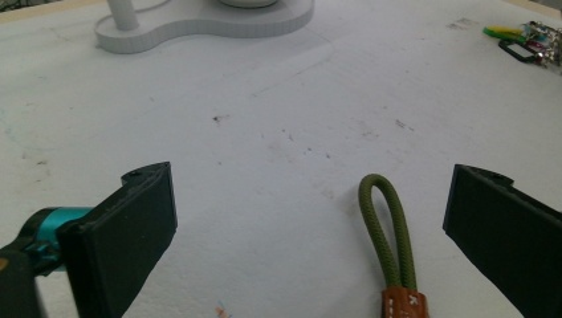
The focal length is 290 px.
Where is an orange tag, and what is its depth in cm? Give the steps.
Position in the image: (404, 302)
Edges: (383, 302), (426, 302)
Size in pixels = 426 - 383 = 43 px
Real size: about 2.0 cm
Distance = focal length * real size / size in pixels = 290 * 2.0 / 43 = 13.5 cm
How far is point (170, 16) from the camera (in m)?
0.294
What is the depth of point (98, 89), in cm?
23.4
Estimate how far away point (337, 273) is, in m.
0.153
